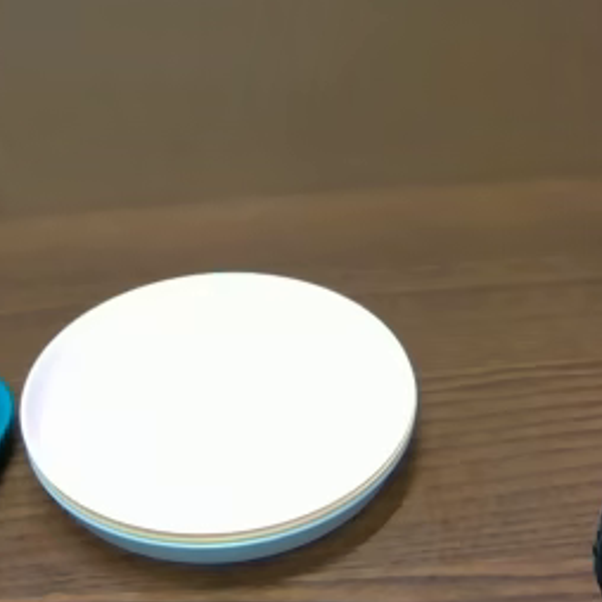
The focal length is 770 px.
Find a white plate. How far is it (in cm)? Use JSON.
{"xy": [219, 394], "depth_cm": 38.9}
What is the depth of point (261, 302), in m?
0.43
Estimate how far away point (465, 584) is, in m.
0.29
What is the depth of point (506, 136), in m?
0.62
